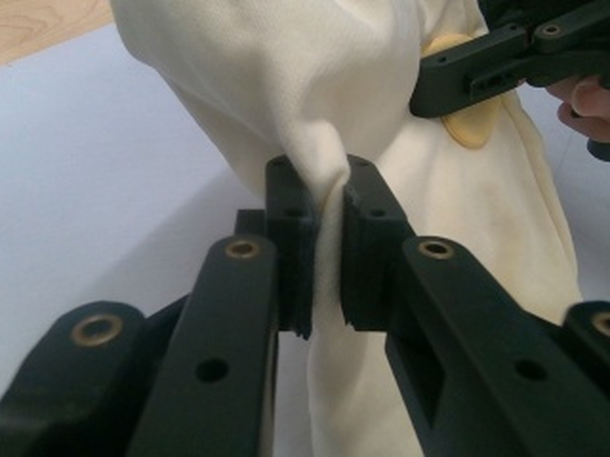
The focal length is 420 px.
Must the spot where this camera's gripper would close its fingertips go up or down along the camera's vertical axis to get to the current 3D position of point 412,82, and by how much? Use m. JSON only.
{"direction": "up", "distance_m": 0.044}

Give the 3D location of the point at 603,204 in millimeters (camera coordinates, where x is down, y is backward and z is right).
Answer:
(-16, -287, 202)

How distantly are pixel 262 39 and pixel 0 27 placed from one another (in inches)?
11.38

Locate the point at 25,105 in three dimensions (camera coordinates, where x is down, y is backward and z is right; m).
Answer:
(-0.068, -0.220, -0.154)

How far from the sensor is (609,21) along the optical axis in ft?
0.47

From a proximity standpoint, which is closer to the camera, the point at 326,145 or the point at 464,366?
the point at 464,366

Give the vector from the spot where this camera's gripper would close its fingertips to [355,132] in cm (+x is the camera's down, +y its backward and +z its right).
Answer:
(-2.3, -1.4, 1.4)

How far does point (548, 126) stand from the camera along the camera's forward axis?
32.5 centimetres

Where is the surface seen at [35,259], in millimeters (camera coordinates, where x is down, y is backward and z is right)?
(14, -174, -117)

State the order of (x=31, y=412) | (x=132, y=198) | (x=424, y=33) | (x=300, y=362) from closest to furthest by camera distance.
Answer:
1. (x=31, y=412)
2. (x=424, y=33)
3. (x=300, y=362)
4. (x=132, y=198)

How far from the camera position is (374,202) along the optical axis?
8.9 centimetres

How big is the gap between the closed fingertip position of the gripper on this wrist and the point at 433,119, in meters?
0.09

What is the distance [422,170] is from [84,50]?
8.92 inches

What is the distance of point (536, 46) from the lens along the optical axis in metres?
0.15

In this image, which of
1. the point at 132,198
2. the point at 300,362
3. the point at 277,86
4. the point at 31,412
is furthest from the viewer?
the point at 132,198

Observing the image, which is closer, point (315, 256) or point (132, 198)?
point (315, 256)

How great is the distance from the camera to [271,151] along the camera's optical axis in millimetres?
113

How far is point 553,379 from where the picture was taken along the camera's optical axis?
0.05 m

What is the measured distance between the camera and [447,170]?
164 millimetres

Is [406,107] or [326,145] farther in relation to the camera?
[406,107]

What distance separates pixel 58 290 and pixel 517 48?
0.20 metres

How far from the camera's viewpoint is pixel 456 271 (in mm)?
71

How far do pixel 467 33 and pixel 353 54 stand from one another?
93 mm

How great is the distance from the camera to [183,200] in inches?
8.28

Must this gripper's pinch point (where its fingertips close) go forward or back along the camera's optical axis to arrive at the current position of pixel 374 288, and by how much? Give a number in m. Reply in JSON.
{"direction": "back", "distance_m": 0.020}

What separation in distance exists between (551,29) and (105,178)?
0.662ft

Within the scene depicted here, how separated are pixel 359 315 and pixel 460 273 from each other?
2.7 cm
